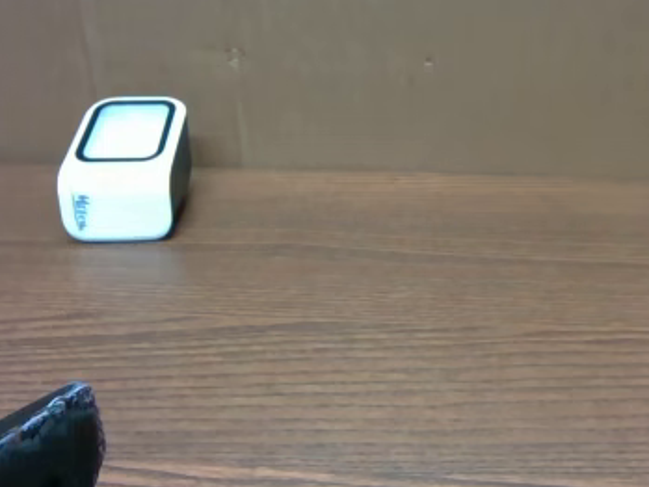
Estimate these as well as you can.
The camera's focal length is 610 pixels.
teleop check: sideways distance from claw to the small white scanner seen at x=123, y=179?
left 21.5 cm
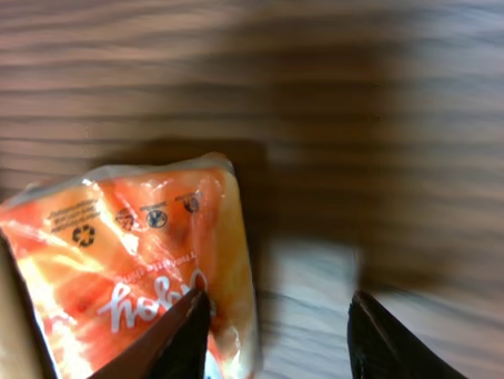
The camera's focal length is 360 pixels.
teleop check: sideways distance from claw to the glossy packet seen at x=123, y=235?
left 3.9 cm
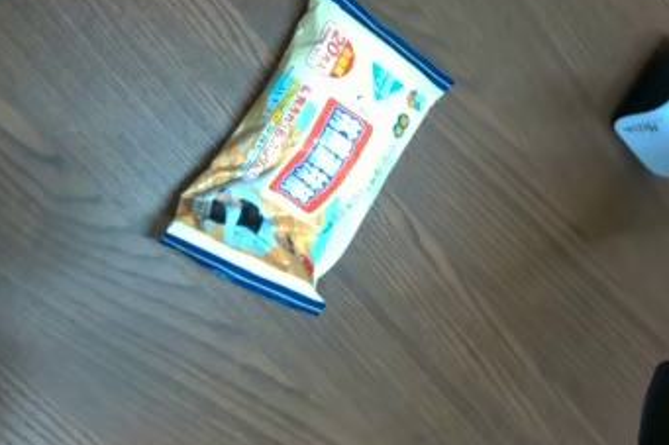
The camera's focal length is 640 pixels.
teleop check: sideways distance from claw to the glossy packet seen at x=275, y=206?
left 1.6 cm
